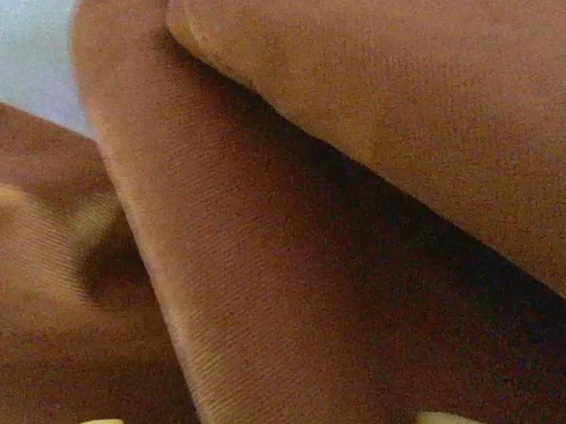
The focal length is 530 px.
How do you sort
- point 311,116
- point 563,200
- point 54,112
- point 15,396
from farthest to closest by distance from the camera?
1. point 54,112
2. point 15,396
3. point 311,116
4. point 563,200

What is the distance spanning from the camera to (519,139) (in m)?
0.072

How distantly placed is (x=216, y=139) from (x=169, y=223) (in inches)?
0.70

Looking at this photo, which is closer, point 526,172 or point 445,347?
point 526,172

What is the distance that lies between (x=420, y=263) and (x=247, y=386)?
42 millimetres

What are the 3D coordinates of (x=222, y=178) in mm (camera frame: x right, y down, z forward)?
(-11, -6, 92)

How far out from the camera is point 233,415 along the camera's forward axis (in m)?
0.079

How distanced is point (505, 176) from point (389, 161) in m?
0.017

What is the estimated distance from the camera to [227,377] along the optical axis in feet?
0.265

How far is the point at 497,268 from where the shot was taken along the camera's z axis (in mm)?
97

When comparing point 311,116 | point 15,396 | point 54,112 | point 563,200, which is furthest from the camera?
point 54,112

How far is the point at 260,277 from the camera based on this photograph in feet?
0.289

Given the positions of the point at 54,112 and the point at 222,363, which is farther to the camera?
the point at 54,112

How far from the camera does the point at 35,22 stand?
21.1 cm

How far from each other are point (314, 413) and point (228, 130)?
2.01 inches

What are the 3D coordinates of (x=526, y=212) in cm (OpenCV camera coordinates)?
(3.3, 0.0, 7.2)

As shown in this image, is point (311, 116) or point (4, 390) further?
point (4, 390)

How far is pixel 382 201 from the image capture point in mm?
104

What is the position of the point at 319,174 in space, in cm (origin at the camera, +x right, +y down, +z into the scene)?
(0.7, -0.7, 10.1)

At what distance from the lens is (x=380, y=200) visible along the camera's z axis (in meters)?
0.104

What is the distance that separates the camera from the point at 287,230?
0.093 metres

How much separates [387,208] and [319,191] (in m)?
0.014
